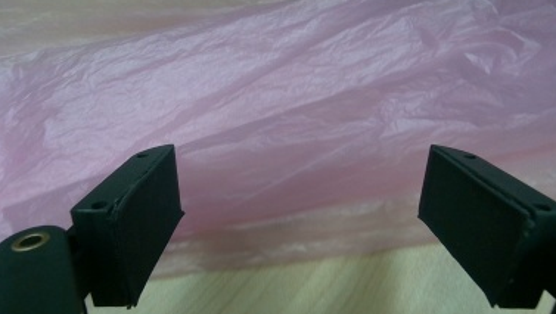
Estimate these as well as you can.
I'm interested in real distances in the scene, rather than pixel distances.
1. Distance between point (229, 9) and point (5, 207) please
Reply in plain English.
distance from point (229, 9) to point (5, 207) is roughly 14.4 cm
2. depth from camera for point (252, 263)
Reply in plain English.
Relative to the camera, point (252, 263) sits at a depth of 11.4 cm.
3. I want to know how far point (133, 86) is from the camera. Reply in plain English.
Seen from the camera, point (133, 86) lies at a depth of 15.4 cm.
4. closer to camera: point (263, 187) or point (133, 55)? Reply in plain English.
In this photo, of point (263, 187) and point (133, 55), the one closer to the camera is point (263, 187).
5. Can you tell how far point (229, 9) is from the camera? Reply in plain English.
The distance from the camera to point (229, 9) is 18.2 cm.
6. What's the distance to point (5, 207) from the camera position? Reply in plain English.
The distance between the lens and point (5, 207) is 12.4 cm.
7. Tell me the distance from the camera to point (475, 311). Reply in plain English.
The camera sees point (475, 311) at a depth of 10.7 cm.
